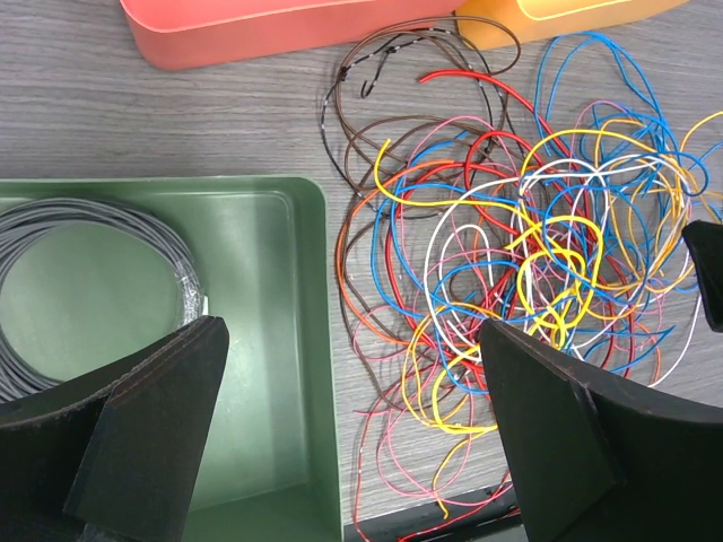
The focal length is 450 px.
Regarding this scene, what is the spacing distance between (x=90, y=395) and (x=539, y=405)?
0.09 m

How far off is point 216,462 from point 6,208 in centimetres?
17.6

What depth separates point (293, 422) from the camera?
0.918 feet

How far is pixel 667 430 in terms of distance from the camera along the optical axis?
6.0 cm

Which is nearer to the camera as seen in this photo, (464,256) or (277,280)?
(277,280)

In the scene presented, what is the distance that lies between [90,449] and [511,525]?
1.251ft

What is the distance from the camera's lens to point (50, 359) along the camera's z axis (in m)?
0.23

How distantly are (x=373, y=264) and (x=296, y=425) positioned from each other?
11.3 cm

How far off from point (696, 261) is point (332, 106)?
25.1cm

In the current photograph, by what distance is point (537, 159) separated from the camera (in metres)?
0.31

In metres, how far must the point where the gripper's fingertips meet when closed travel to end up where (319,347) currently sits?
0.10

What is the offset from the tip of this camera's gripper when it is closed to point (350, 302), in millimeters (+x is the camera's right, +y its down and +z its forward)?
(-4, 0, 136)

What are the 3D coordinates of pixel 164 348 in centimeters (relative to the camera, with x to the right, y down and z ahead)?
(-4.9, 1.8, 10.8)

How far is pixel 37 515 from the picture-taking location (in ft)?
0.21

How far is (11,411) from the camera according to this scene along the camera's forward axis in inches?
2.76

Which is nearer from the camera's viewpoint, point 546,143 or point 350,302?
point 350,302

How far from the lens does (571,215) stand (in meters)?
0.31

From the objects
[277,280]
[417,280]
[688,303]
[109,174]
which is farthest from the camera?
[688,303]

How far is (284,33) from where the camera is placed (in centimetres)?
21.8

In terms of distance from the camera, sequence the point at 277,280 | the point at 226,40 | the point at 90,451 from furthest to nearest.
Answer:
the point at 277,280 > the point at 226,40 > the point at 90,451

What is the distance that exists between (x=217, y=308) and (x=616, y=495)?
0.22 m

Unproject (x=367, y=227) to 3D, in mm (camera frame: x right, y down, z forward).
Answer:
(3, -29, 283)

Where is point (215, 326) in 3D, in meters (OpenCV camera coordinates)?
(-0.046, 0.017, 0.138)

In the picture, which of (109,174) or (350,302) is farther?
(350,302)

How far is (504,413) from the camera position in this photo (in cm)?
12.6

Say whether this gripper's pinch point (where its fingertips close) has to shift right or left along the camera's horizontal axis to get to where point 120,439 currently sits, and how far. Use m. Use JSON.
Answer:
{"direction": "left", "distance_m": 0.042}

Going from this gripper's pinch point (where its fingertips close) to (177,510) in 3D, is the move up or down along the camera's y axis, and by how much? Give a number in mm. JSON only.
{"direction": "down", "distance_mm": 41}
